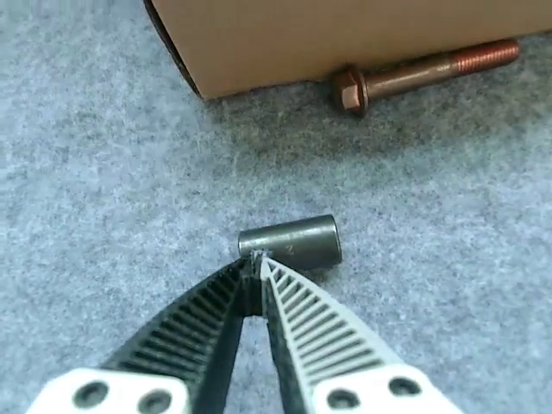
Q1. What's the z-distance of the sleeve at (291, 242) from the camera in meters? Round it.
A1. About 0.13 m from the camera.

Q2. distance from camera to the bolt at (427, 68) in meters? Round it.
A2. Estimated at 0.15 m.

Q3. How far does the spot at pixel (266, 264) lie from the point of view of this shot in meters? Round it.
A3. That's 0.12 m.

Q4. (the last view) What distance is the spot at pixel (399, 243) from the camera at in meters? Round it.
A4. It's about 0.14 m away.

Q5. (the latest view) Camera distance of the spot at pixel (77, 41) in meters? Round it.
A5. That's 0.18 m.

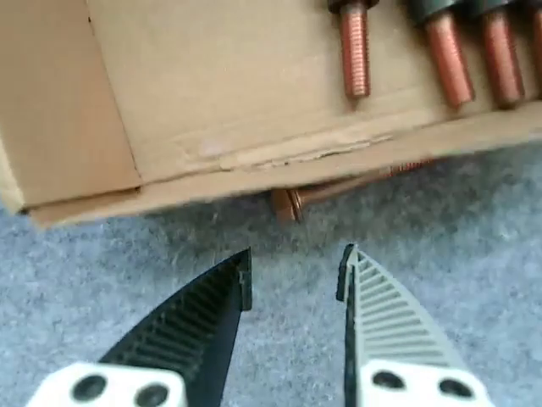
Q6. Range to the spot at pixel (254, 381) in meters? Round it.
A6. The camera is 0.16 m from the spot at pixel (254, 381).

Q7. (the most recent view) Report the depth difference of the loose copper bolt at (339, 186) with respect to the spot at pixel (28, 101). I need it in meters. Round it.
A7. The loose copper bolt at (339, 186) is farther by 0.04 m.

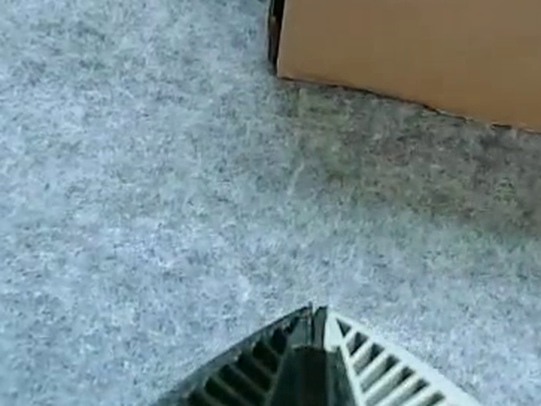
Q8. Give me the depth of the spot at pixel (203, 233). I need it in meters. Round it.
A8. Roughly 0.17 m from the viewpoint.

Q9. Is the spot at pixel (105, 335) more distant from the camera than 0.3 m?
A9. No

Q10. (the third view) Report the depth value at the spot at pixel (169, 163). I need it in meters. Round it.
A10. That's 0.18 m.

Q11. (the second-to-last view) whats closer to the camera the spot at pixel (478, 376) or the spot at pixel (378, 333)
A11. It looks like the spot at pixel (378, 333) is nearer.

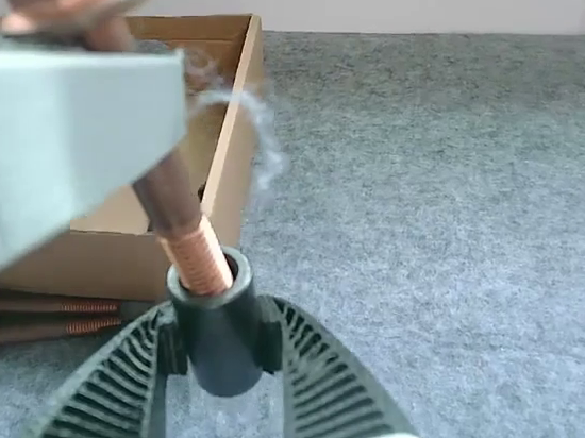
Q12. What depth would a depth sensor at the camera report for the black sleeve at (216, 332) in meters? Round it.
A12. It's roughly 0.11 m from the lens.

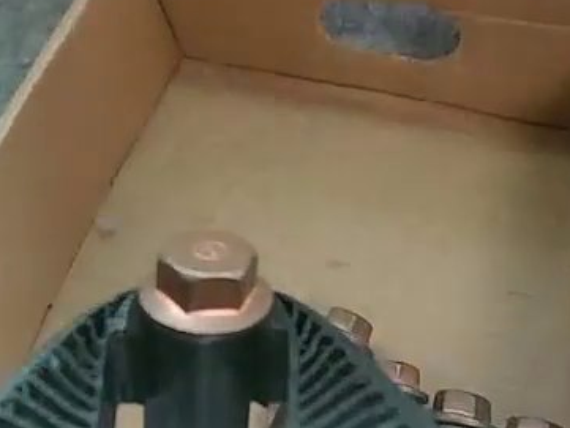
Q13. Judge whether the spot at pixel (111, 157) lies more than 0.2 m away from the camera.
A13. Yes

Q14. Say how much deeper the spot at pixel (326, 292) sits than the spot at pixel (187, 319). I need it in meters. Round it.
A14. By about 0.14 m.

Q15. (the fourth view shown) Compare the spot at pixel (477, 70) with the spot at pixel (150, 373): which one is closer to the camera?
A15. Closer: the spot at pixel (150, 373)

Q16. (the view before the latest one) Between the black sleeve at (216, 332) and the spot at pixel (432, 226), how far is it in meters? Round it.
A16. Around 0.21 m, point to point.

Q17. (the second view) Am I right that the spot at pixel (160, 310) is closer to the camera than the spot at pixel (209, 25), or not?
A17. Yes

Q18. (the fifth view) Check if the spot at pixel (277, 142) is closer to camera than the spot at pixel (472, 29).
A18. No

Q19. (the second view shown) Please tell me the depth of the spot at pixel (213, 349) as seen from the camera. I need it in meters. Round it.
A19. 0.09 m or so.

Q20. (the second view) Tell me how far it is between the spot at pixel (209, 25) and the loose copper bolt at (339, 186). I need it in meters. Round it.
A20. My estimate is 0.08 m.

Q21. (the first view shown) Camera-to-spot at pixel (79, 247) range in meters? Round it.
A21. It's 0.15 m away.

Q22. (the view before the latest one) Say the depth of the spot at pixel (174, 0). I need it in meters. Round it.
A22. It's roughly 0.42 m from the lens.

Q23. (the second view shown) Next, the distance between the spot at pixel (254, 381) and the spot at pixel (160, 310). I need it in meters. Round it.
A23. Around 0.08 m.

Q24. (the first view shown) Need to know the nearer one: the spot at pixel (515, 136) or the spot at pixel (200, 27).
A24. The nearer one is the spot at pixel (200, 27).

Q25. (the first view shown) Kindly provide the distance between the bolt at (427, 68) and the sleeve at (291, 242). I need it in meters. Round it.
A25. Around 0.09 m.

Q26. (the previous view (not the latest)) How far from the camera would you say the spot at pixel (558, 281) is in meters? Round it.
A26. Its depth is about 0.26 m.

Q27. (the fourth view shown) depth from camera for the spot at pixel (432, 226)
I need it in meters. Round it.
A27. 0.29 m.

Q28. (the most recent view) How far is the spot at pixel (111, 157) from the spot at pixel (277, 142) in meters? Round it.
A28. It's about 0.07 m.

